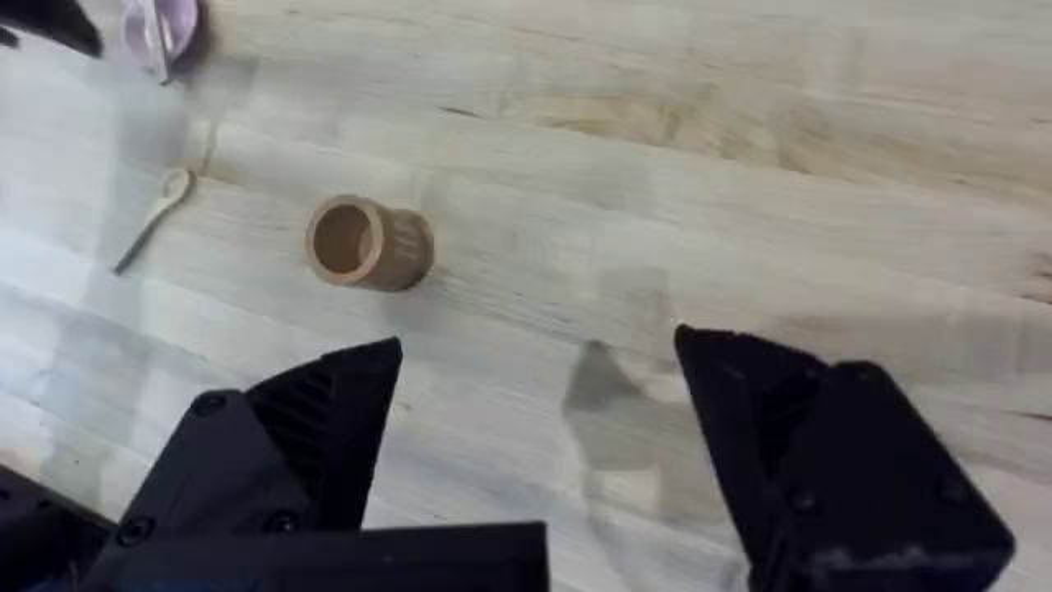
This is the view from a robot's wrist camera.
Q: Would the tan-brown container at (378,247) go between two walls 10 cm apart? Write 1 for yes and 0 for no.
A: 1
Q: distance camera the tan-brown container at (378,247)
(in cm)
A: ~36.9 cm
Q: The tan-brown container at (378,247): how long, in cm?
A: ~8.3 cm
